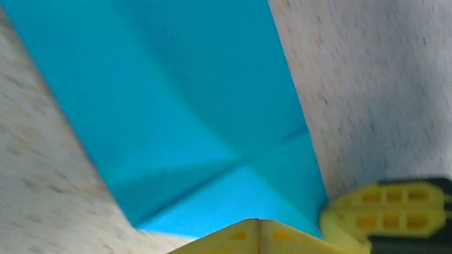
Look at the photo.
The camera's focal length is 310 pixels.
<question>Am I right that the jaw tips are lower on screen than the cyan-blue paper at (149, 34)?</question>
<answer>yes</answer>
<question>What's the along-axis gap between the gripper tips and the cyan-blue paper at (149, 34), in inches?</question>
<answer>around 2.2 in</answer>
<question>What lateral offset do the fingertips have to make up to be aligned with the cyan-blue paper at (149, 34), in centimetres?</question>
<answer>4.4 cm to the left</answer>
